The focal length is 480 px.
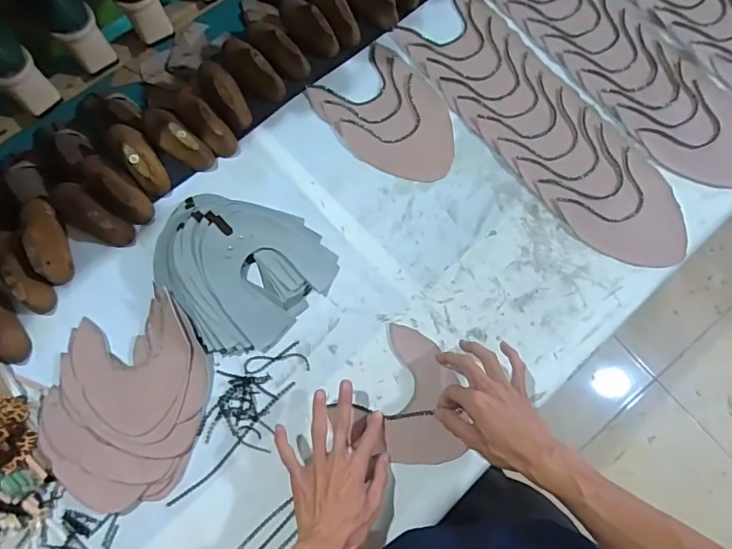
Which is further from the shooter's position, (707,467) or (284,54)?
(707,467)

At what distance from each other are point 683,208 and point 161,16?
780mm

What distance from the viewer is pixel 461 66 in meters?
0.758

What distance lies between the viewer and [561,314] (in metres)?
0.646

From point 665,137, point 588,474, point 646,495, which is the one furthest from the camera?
point 646,495

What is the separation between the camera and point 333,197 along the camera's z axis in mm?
708

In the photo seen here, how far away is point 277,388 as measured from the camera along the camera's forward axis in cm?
62.5

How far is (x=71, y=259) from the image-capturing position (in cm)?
68.1

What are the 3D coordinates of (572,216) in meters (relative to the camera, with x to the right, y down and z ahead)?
(0.296, -0.083, 0.682)

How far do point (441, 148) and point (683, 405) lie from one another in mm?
1154

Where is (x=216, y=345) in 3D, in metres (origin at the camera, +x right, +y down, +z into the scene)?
(-0.195, 0.092, 0.619)

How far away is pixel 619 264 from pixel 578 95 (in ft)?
0.909

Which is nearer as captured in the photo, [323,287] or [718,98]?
[323,287]

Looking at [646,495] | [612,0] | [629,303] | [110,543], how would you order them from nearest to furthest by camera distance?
[110,543] → [629,303] → [612,0] → [646,495]

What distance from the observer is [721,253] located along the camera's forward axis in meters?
1.466

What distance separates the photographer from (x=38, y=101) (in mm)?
609

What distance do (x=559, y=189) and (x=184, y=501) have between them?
654mm

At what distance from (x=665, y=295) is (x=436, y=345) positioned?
1.122m

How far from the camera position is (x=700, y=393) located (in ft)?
4.448

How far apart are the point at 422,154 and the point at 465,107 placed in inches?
4.10

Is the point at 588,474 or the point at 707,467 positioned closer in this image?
the point at 588,474

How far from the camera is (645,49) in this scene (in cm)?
76.4

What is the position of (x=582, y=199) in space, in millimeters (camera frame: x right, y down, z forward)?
(314, -108, 687)
